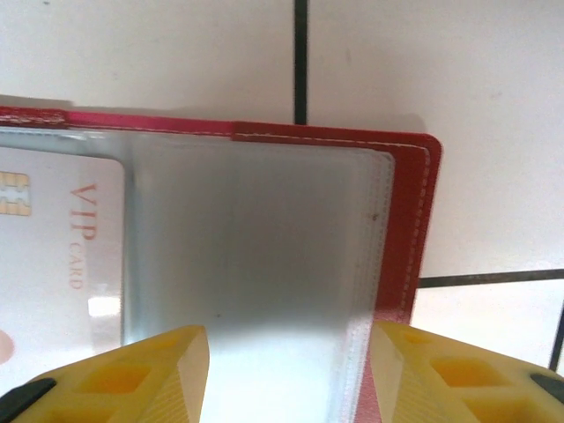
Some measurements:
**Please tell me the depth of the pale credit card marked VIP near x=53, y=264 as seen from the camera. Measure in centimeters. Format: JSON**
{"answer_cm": 9.5}

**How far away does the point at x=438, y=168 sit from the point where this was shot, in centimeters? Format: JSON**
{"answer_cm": 10.4}

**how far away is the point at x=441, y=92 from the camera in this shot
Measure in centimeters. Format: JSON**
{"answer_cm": 10.0}

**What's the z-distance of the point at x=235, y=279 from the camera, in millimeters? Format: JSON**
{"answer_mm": 104}

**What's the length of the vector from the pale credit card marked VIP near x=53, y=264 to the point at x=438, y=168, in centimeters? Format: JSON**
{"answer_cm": 11.3}

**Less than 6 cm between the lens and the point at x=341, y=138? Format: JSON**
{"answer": false}

